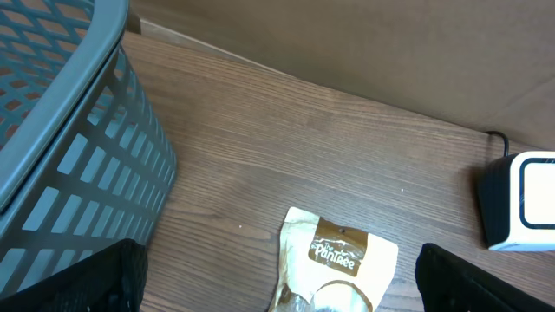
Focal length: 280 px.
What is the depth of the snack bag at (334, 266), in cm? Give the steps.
Actual size: about 14.8 cm
Edges: (279, 259), (392, 275)
Size in the image = sqrt((392 - 279)^2 + (275 - 259)^2) = 114 px
Depth = focal length * actual size / size in the image = 280 * 14.8 / 114 = 36.4 cm
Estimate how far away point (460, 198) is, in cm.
40.9
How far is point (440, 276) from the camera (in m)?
0.082
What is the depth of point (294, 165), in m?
0.424
